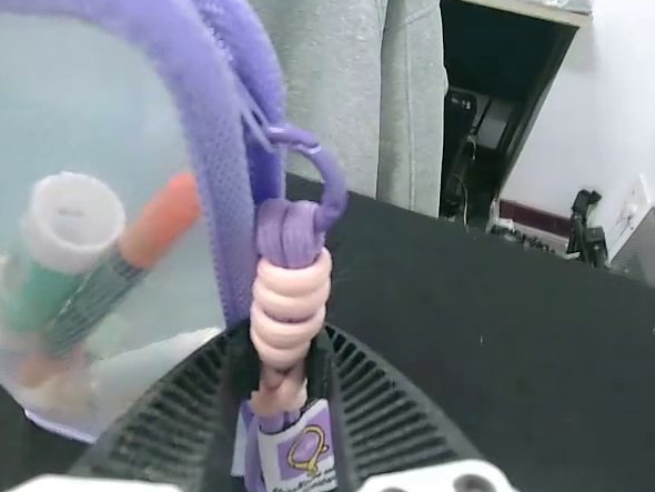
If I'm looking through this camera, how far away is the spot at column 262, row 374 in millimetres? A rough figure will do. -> around 126 mm
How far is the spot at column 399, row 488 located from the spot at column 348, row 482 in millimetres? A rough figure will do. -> around 11 mm
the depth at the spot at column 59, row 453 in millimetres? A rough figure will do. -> around 226 mm
